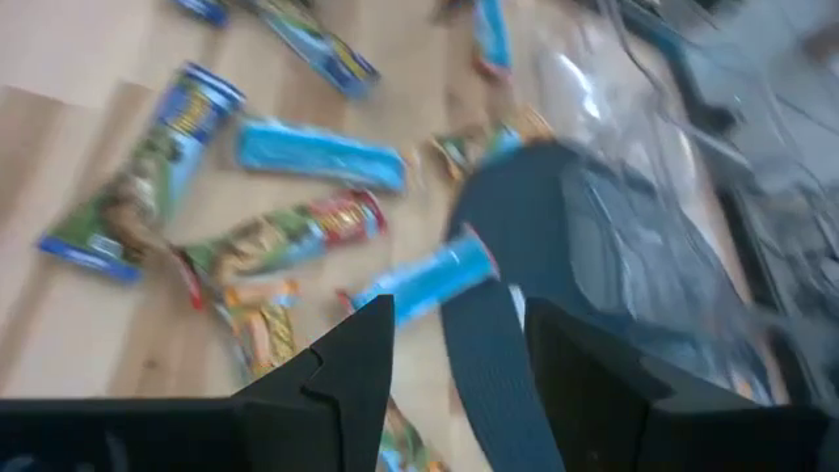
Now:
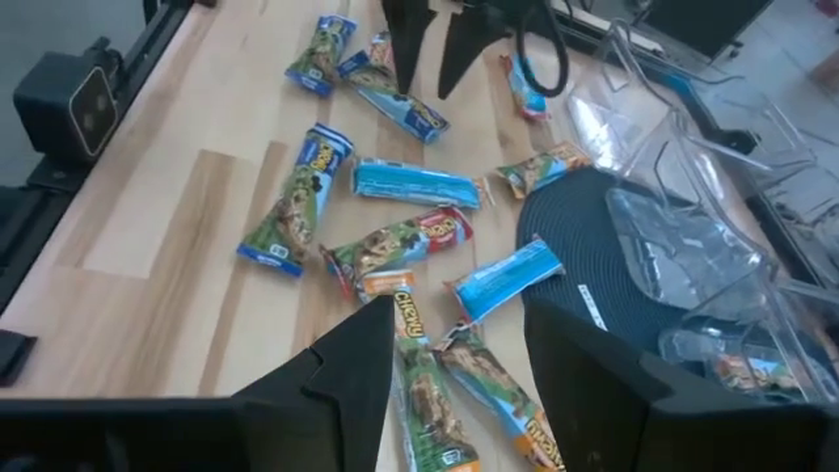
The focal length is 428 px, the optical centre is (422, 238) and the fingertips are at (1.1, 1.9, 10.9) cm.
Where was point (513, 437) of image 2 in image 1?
out of view
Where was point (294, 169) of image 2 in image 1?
[146, 128]
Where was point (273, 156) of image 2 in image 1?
[123, 105]
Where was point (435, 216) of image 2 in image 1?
[340, 202]
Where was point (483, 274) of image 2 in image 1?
[391, 280]
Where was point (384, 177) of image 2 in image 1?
[279, 145]
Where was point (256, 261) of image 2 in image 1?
[67, 260]
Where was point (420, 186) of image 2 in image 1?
[327, 159]
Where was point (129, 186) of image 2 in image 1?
out of view
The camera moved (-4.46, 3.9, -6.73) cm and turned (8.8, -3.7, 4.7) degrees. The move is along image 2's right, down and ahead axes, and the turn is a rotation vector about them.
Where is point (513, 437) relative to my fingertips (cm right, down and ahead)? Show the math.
Match in image 1: out of view, so can't triangulate
Estimated depth ~ 26.0 cm
Right of the camera = (x - centre x) * depth / focal length = (513 - 422) * 26.0 / 428 = 5.5 cm
Down from the camera = (y - centre y) * depth / focal length = (437 - 238) * 26.0 / 428 = 12.1 cm
From the fingertips = (right, down, depth) - fingertips = (5.5, 12.1, 26.0) - (1.1, 1.9, 10.9) = (4.4, 10.2, 15.1) cm
Would closing now pinch that exact spot? no
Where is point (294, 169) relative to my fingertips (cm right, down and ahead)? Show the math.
Match in image 1: (146, 128)
Lens distortion: small
Corrected for the turn = (146, 128) rotated by (-8.8, 3.7, -4.7) degrees = (184, 219)
Shift in x = 184 - 294 = -110 px
Pixels from centre = 184 - 422 = -238 px
Depth = (focal length * move right - pixels from centre * move ahead) / shift = (428 * (-4.46) - (-238) * (-6.73)) / (-110) = (-1908.88 - 1601.74) / (-110) = -3510.62 / (-110) = 31.9 cm
Right of the camera = (x - centre x) * depth / focal length = (294 - 422) * 31.9 / 428 = -9.5 cm
Down from the camera = (y - centre y) * depth / focal length = (169 - 238) * 31.9 / 428 = -5.1 cm
From the fingertips = (right, down, depth) - fingertips = (-9.5, -5.1, 31.9) - (1.1, 1.9, 10.9) = (-10.6, -7.0, 21.0) cm
Would closing now pinch that exact spot? no
